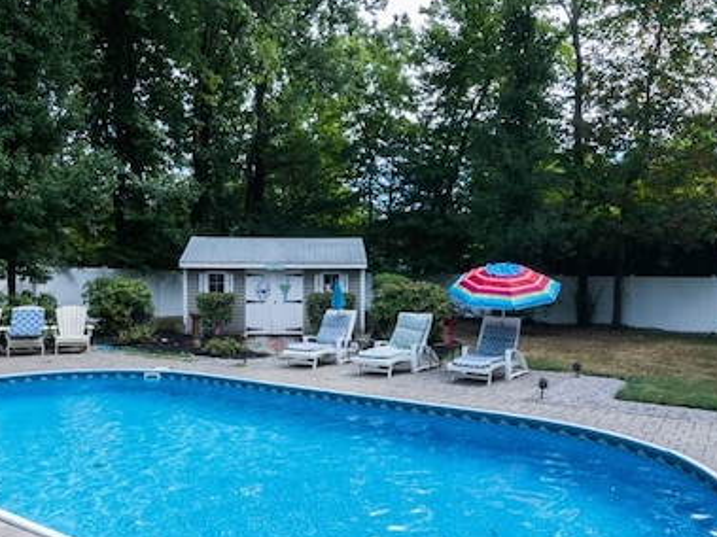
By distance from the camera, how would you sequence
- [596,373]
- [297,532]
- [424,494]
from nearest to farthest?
1. [297,532]
2. [424,494]
3. [596,373]

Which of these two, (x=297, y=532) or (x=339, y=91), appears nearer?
(x=297, y=532)

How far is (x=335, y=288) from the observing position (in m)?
14.7

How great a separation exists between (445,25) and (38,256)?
15505 millimetres

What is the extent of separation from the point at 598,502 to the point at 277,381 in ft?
18.6

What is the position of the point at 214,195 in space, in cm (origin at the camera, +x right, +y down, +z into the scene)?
(-520, -263, 2125)

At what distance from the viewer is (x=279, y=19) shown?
65.7 feet

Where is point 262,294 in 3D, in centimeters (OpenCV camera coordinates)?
(-259, 66, 1598)

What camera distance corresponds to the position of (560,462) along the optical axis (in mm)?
7222

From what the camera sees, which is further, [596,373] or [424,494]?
[596,373]

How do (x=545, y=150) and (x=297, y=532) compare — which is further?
(x=545, y=150)

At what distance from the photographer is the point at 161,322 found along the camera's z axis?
1821 cm

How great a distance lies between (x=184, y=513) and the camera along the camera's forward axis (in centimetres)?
558

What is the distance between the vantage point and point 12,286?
14817 mm

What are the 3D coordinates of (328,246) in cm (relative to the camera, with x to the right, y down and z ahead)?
(-87, -62, 1661)

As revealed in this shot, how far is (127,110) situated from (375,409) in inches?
593

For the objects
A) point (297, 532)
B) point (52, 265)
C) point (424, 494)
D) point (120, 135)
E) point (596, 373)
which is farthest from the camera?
point (120, 135)

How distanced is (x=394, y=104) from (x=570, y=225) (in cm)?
827

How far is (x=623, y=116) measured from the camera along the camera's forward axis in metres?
18.2

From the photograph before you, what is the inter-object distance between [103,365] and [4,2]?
9946mm

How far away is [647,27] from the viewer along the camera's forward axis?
18.5m

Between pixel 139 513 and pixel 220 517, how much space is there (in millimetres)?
754

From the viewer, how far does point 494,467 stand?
23.4 feet
